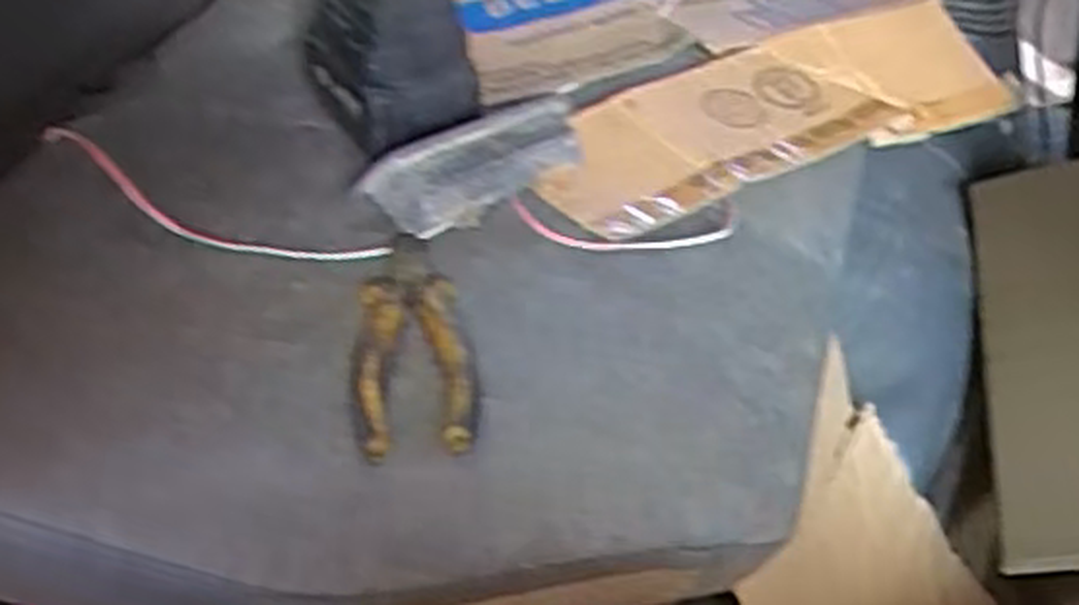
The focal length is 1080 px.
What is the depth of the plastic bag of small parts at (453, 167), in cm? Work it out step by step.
Opposite edges: (354, 191), (571, 108)
True span across the view ≈ 13.2 cm
Span in the image = sqrt((571 - 354)^2 + (191 - 108)^2) = 232 px
Depth = focal length * true span / span in the image = 1080 * 13.2 / 232 = 61.4 cm
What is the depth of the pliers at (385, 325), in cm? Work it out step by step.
Opposite edges: (424, 241), (443, 441)
True span across the view ≈ 9.8 cm
Span in the image = sqrt((443 - 424)^2 + (441 - 241)^2) = 201 px
Depth = focal length * true span / span in the image = 1080 * 9.8 / 201 = 52.7 cm
